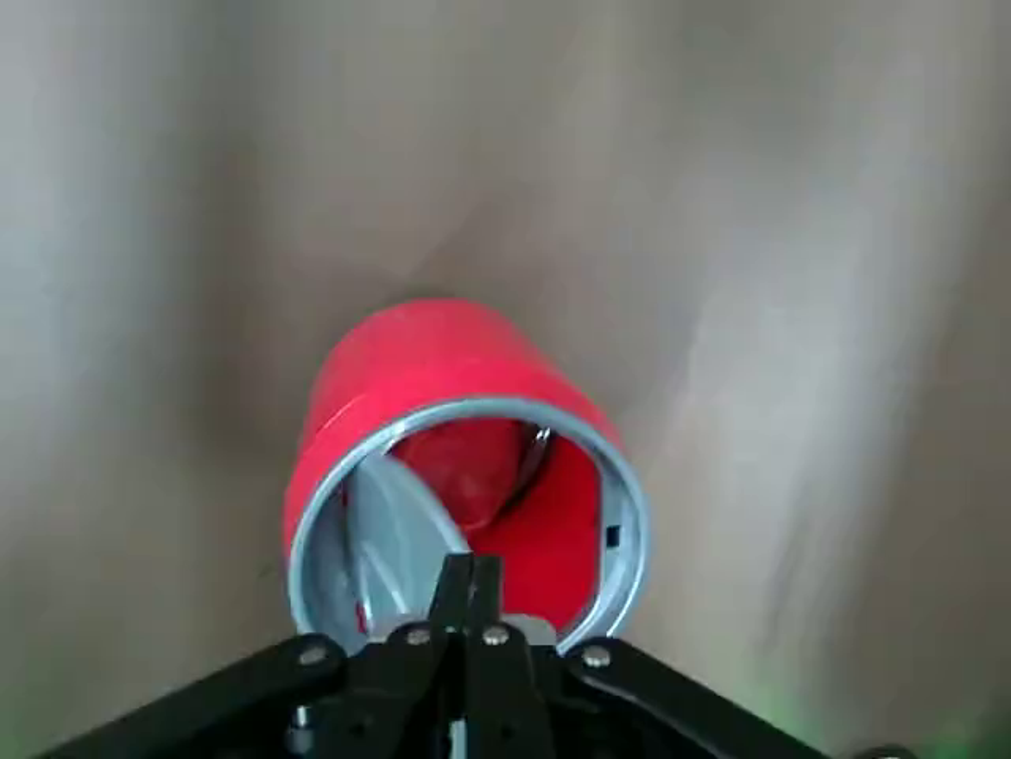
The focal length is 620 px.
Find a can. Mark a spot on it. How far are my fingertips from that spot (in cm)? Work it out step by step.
Where the fingertips would meet: at (475, 587), depth: about 15.6 cm
Can: at (430, 364), depth: about 28.6 cm
Forward = object depth - fingertip depth = 28.6 - 15.6 = 13.0 cm
Right of the fingertips: about -2.8 cm
Down from the fingertips: about -6.2 cm
Total distance = sqrt(forward^2 + right^2 + down^2) = sqrt(13.0^2 + (-2.8)^2 + (-6.2)^2) = 14.7 cm
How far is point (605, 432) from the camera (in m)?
0.28
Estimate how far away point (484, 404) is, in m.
0.26
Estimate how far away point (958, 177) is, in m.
0.50
